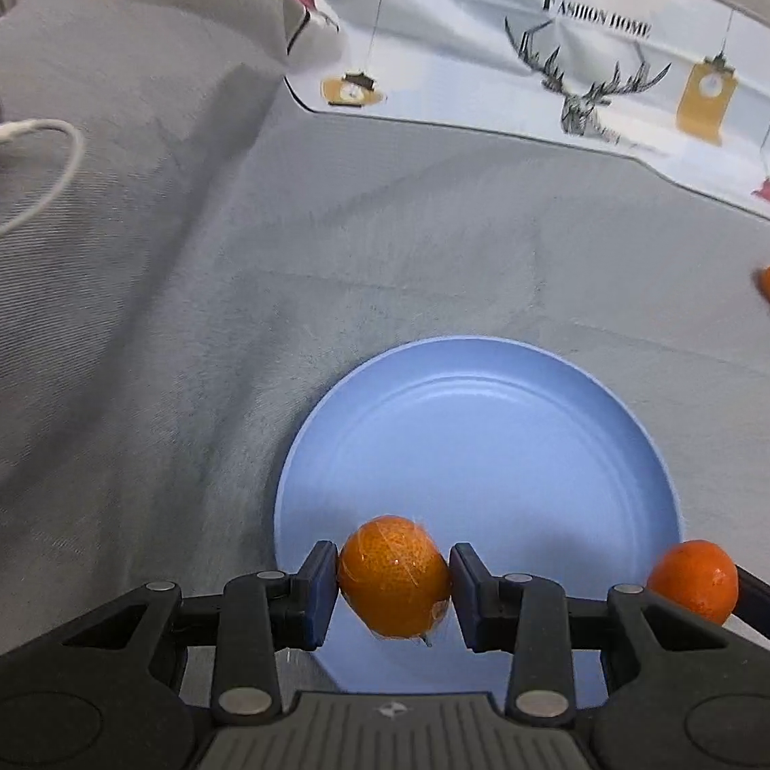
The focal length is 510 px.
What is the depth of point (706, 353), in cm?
30.4
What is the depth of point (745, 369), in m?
0.303
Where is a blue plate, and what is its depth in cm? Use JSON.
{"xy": [479, 427], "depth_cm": 24.9}
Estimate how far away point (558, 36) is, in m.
0.374
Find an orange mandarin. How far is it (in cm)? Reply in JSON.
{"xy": [393, 576], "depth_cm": 12.9}
